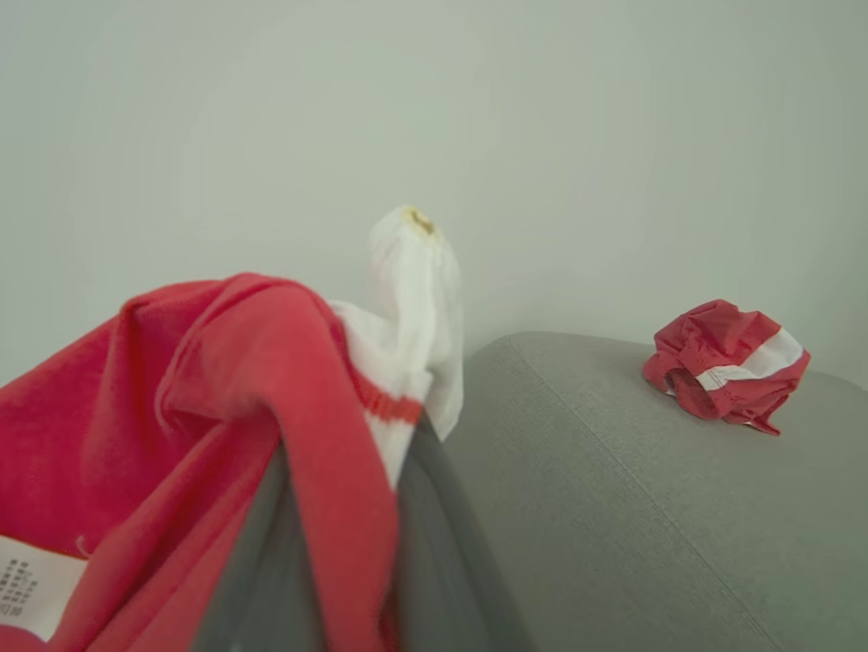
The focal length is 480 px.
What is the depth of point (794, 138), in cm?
67.8
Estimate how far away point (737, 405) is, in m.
0.51
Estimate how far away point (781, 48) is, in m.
0.59
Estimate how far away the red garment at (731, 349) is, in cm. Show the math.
True size: about 12.5 cm
Edges: (703, 418), (747, 312)
Size in the image = sqrt((747 - 703)^2 + (418 - 312)^2) = 115 px
Depth = focal length * true size / size in the image = 480 * 12.5 / 115 = 52.2 cm
